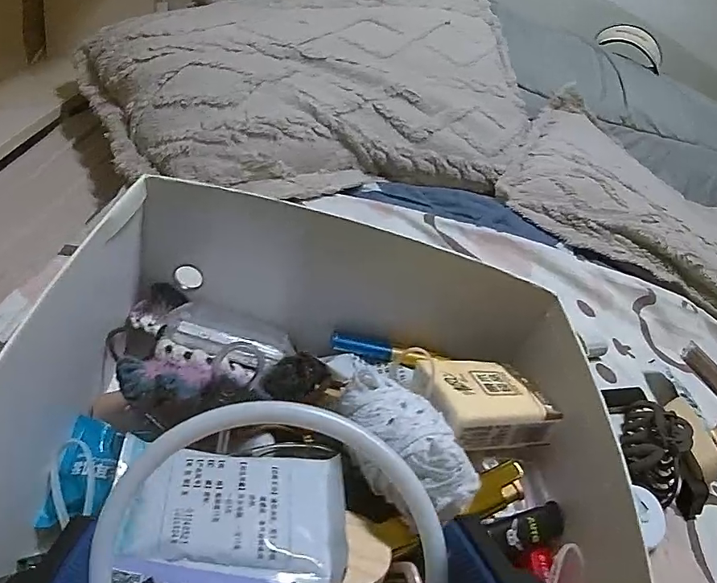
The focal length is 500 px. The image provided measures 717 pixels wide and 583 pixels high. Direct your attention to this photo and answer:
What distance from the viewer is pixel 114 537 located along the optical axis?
0.301 ft

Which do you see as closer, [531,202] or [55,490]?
[55,490]

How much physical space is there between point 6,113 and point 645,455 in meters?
0.83

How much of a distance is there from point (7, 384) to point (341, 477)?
0.458 feet

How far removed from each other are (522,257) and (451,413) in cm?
33.1

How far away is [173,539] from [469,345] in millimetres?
224

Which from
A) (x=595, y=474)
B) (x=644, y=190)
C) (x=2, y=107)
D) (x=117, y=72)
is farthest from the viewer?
(x=644, y=190)

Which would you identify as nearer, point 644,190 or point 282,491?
point 282,491

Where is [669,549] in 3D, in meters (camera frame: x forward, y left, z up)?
(0.288, -0.251, -0.175)

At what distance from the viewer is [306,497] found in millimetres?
187

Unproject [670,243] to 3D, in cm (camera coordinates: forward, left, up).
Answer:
(56.1, -41.4, 8.4)

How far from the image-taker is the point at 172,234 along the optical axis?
0.28 metres

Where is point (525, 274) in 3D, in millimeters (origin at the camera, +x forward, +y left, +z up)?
(503, -176, 23)

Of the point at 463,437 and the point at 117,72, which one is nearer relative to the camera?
the point at 463,437

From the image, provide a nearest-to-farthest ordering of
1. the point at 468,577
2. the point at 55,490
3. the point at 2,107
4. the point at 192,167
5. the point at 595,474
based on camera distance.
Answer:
the point at 468,577
the point at 55,490
the point at 595,474
the point at 192,167
the point at 2,107

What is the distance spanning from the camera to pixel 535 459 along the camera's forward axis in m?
0.26

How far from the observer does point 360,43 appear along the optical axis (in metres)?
0.62

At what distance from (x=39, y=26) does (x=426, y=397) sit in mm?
1021

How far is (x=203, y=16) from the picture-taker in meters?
0.55

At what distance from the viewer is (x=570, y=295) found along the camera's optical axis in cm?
49.7

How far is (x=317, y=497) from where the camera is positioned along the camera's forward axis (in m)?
0.19

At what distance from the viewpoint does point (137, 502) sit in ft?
0.54

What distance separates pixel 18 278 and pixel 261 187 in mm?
239
